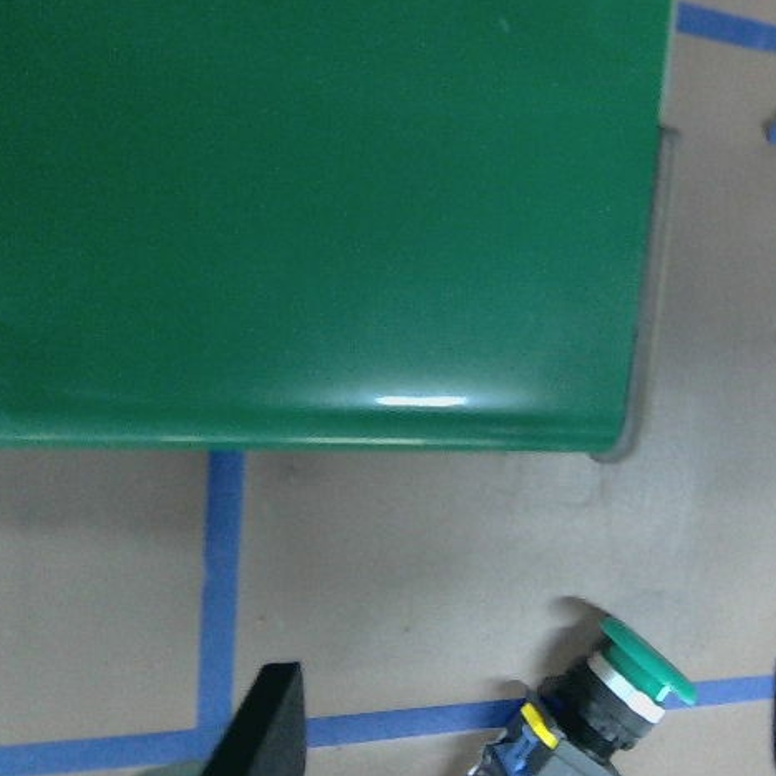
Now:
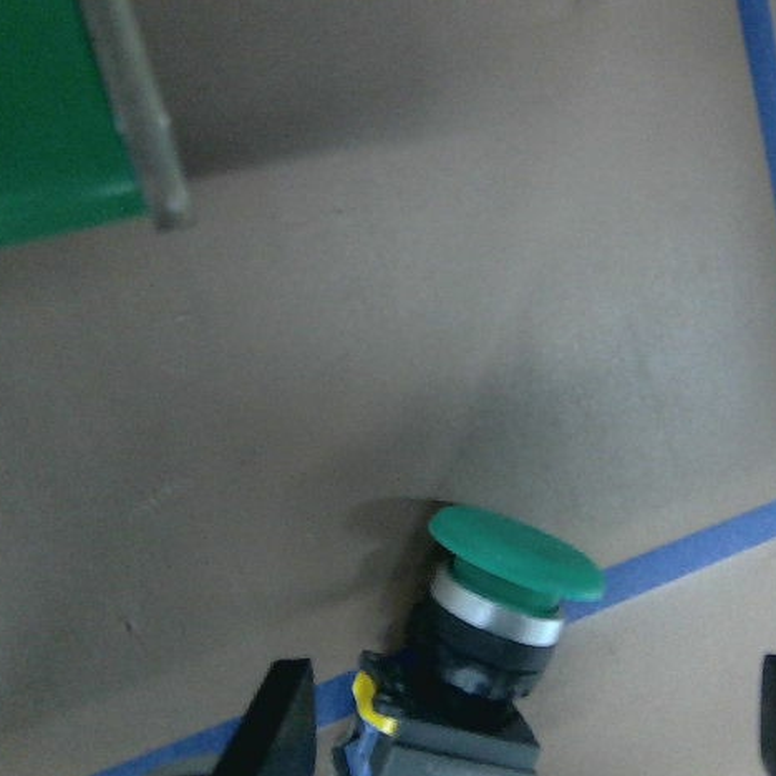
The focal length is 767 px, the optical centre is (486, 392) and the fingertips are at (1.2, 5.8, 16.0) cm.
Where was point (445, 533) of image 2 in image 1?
[610, 630]
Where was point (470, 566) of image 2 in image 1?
[623, 654]
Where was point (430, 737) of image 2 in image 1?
[569, 754]
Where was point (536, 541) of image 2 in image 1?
[655, 654]
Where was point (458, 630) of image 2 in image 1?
[603, 693]
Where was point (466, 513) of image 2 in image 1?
[618, 624]
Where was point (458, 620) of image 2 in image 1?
[604, 686]
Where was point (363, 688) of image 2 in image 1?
[534, 714]
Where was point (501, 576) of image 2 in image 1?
[643, 672]
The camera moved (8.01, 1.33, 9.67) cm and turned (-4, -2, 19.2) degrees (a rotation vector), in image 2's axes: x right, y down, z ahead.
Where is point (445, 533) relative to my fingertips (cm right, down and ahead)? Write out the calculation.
Same point in image 1: (610, 630)
Lens distortion: small
Corrected for the turn = (610, 630) rotated by (4, 2, -19.2) degrees = (697, 518)
Shift in x = 697 - 445 = 252 px
Pixels from centre = 697 - 486 = 211 px
Depth = (focal length * move right - pixels from centre * move ahead) / shift = (767 * 8.01 - 211 * 9.67) / 252 = (6143.67 - 2040.37) / 252 = 4103.3 / 252 = 16.3 cm
Right of the camera = (x - centre x) * depth / focal length = (445 - 486) * 16.3 / 767 = -0.9 cm
Down from the camera = (y - centre y) * depth / focal length = (533 - 392) * 16.3 / 767 = 3.0 cm
Offset = (right, down, depth) - fingertips = (-0.9, 3.0, 16.3) - (1.2, 5.8, 16.0) = (-2.1, -2.8, 0.3) cm
If I closed now, would that point be between the fingertips? no
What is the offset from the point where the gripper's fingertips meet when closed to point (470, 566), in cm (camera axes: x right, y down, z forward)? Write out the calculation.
Same point in image 1: (623, 654)
Lens distortion: small
Corrected for the turn = (623, 654) rotated by (4, 2, -19.2) degrees = (717, 536)
Shift in x = 717 - 470 = 247 px
Pixels from centre = 717 - 486 = 231 px
Depth = (focal length * move right - pixels from centre * move ahead) / shift = (767 * 8.01 - 231 * 9.67) / 247 = (6143.67 - 2233.77) / 247 = 3909.9 / 247 = 15.8 cm
Right of the camera = (x - centre x) * depth / focal length = (470 - 486) * 15.8 / 767 = -0.3 cm
Down from the camera = (y - centre y) * depth / focal length = (566 - 392) * 15.8 / 767 = 3.6 cm
Offset = (right, down, depth) - fingertips = (-0.3, 3.6, 15.8) - (1.2, 5.8, 16.0) = (-1.5, -2.2, -0.2) cm
If I closed now, would that point be between the fingertips? no
